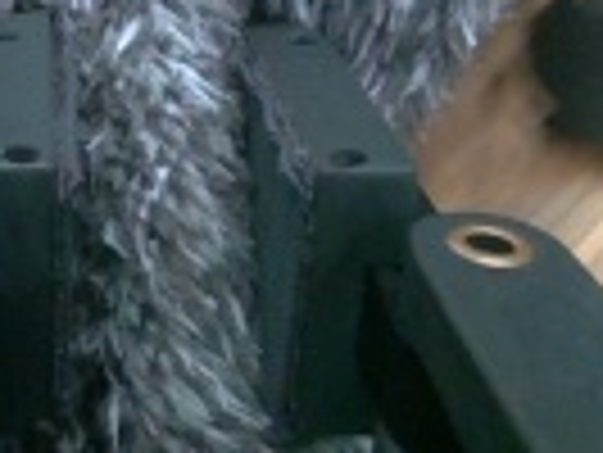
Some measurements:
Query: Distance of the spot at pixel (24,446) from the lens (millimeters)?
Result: About 87 mm from the camera.
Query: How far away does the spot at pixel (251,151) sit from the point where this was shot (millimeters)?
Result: 95 mm from the camera.
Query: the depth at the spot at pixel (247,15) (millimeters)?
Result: It's 105 mm away.
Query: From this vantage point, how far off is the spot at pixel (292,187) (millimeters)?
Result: 86 mm from the camera.
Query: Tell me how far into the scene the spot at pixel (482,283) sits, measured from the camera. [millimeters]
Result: The depth is 75 mm.
